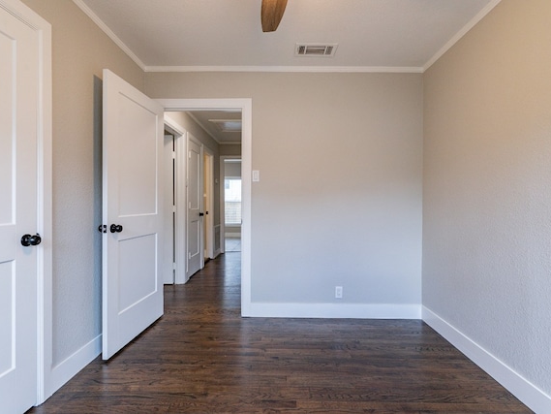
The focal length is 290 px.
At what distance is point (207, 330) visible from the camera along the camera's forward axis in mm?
2502

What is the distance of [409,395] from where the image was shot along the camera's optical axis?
5.44ft

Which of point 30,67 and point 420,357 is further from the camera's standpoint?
point 420,357

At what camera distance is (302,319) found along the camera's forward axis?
2738 millimetres

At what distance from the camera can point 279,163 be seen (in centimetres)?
275

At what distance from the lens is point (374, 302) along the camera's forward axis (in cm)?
277

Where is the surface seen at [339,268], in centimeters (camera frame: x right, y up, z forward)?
(62, -59, 276)

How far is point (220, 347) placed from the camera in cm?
220

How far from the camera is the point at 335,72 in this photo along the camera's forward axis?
2710mm

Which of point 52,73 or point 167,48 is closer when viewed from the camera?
point 52,73

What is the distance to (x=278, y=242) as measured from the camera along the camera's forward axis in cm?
277

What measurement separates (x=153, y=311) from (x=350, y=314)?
72.5 inches

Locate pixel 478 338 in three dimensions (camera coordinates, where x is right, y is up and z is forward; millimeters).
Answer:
(1414, -915, 1975)

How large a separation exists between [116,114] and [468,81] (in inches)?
101

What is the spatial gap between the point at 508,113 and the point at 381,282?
1.70m

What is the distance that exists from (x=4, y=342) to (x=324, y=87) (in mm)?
2860

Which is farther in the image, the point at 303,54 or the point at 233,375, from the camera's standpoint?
the point at 303,54

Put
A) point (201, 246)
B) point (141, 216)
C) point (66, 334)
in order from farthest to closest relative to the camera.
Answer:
point (201, 246) → point (141, 216) → point (66, 334)

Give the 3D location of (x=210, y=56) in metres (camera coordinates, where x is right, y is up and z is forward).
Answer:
(-0.57, 1.33, 2.54)

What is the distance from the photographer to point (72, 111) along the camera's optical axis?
1840 millimetres

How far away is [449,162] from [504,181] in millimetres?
585

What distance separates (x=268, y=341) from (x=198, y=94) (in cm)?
231

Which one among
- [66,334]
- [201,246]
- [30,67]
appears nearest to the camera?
[30,67]
